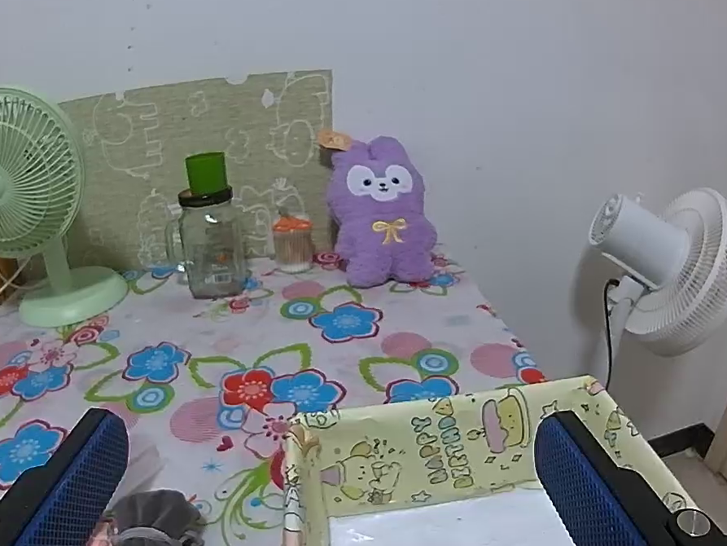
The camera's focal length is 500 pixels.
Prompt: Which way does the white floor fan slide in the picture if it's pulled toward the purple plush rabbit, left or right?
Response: left

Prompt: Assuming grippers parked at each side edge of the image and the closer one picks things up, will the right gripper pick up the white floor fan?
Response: yes

